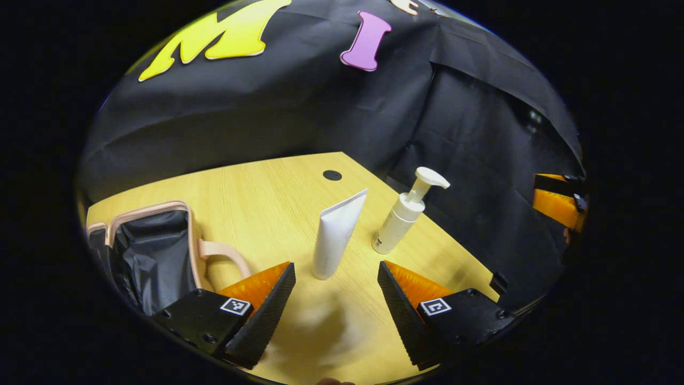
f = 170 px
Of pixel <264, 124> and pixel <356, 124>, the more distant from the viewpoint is pixel <356, 124>.
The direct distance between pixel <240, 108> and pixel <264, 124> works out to 8 centimeters.
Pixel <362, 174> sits 49 centimeters from the camera.
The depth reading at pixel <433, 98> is 59 centimeters.
